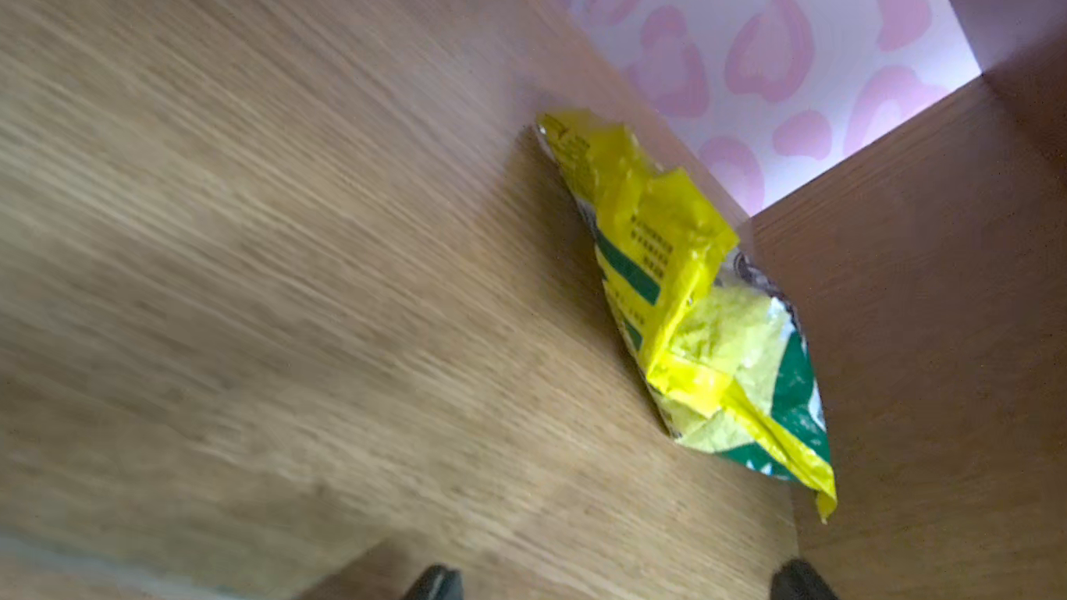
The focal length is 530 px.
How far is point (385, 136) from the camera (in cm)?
14.9
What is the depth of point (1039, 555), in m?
0.166
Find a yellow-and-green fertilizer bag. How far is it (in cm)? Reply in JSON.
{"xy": [712, 334], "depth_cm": 16.2}
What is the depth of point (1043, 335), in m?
0.194
